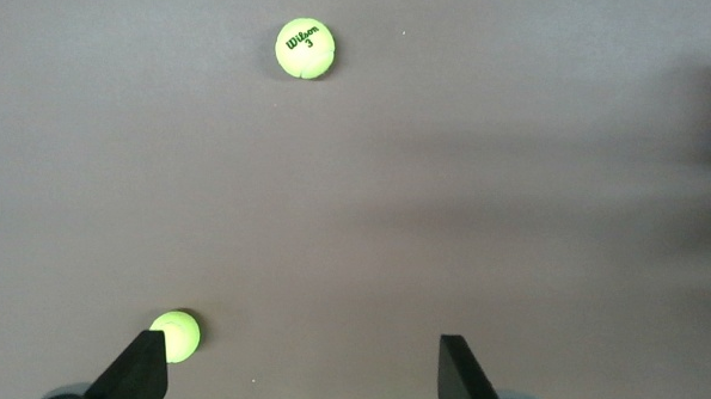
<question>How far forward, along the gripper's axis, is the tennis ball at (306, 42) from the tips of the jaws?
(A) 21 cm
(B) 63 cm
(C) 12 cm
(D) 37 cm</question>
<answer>(D) 37 cm</answer>
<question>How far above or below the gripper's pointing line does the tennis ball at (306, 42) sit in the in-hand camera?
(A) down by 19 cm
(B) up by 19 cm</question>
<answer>(B) up by 19 cm</answer>
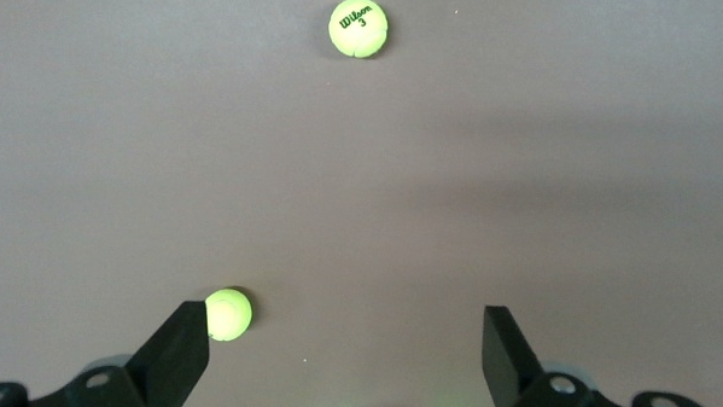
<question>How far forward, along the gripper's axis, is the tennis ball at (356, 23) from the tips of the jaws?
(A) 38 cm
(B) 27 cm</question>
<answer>(A) 38 cm</answer>
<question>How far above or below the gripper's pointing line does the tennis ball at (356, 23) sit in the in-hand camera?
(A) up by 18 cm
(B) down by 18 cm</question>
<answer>(A) up by 18 cm</answer>
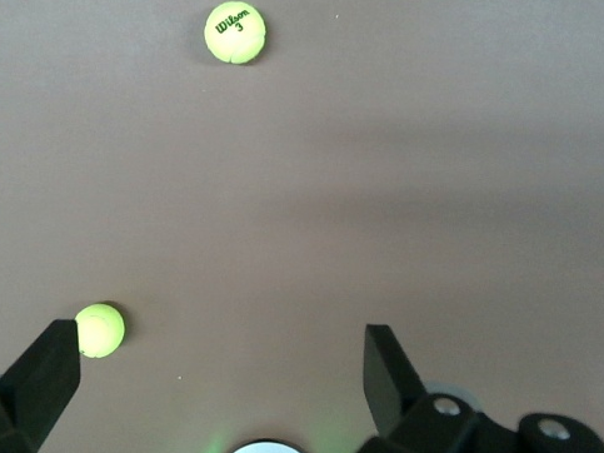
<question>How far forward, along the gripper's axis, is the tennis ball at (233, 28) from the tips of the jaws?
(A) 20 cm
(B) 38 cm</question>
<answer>(B) 38 cm</answer>
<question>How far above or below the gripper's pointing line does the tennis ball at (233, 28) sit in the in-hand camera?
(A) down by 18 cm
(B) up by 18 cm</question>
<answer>(B) up by 18 cm</answer>
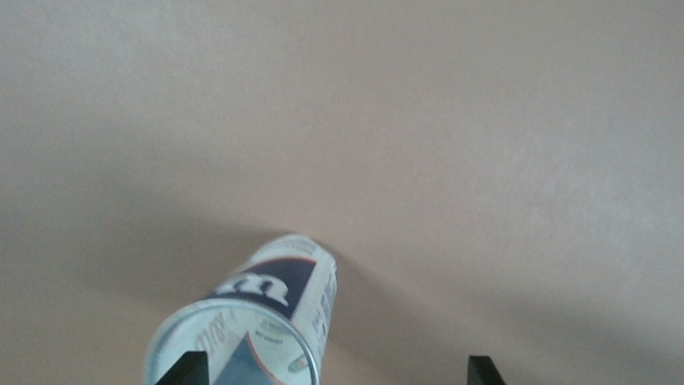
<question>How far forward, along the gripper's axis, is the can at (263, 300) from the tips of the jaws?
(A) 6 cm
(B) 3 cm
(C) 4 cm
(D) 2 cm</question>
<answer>(A) 6 cm</answer>
